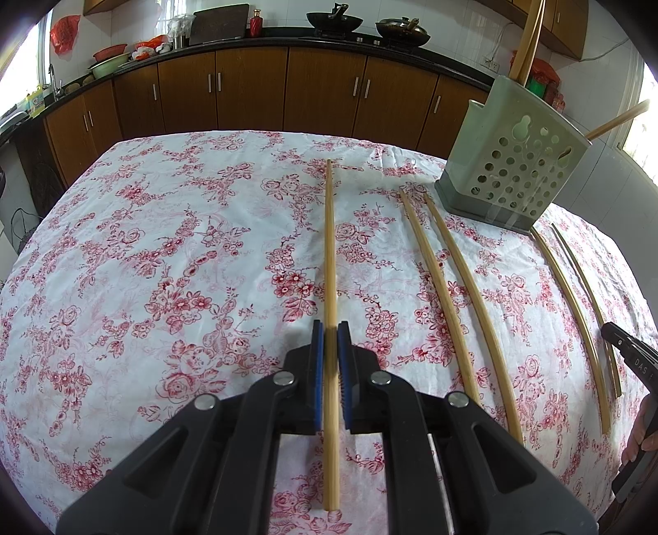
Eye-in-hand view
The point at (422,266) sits 17.3 centimetres from the camera.
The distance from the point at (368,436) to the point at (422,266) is 12.0 centimetres.
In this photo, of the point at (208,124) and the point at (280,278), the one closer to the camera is the point at (280,278).
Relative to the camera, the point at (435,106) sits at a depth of 106.4 centimetres.
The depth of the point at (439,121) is 113.2 centimetres.
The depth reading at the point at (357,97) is 107.4 centimetres.
